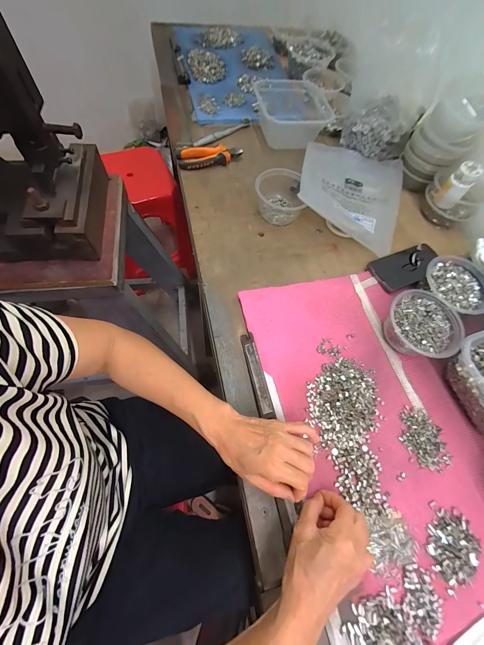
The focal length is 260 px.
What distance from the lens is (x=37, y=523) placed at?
22.8 centimetres

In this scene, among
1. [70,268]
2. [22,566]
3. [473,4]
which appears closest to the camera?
[22,566]

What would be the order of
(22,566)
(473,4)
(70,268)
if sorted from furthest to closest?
(473,4) > (70,268) > (22,566)

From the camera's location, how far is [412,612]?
303 millimetres

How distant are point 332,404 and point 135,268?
96.5cm

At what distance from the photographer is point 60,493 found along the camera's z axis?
9.53 inches

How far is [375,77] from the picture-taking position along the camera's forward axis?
0.592m

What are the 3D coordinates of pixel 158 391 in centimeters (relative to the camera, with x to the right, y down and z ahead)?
(-11.1, 9.3, 34.7)

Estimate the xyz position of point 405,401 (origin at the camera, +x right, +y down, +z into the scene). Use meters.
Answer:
(0.256, 0.125, 0.410)

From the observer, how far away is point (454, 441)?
1.284 feet

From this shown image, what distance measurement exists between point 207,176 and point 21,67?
0.326m

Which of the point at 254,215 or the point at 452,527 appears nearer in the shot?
the point at 452,527

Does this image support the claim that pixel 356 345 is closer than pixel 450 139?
Yes

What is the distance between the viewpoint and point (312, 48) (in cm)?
77.0

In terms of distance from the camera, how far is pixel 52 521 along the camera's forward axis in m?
0.238

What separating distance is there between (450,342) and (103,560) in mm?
595

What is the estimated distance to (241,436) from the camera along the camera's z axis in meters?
0.321

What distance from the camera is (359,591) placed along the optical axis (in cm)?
30.9

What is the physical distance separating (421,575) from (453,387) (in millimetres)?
256

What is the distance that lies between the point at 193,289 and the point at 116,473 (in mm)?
806

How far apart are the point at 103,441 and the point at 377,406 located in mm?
432

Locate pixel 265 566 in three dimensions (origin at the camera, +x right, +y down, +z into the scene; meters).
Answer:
(0.029, 0.301, 0.321)

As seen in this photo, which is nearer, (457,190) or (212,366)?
(457,190)
